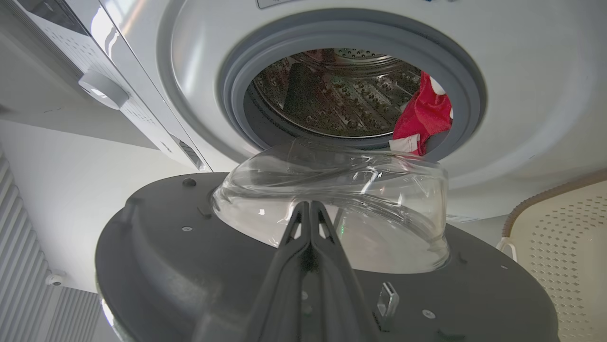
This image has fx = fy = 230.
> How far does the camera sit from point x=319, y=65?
Maybe 26.3 inches.
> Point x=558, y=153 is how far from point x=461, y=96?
It's about 6.5 inches.
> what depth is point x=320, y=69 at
Estimated at 26.4 inches.
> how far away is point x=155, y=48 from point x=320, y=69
About 20.8 inches, straight-line.
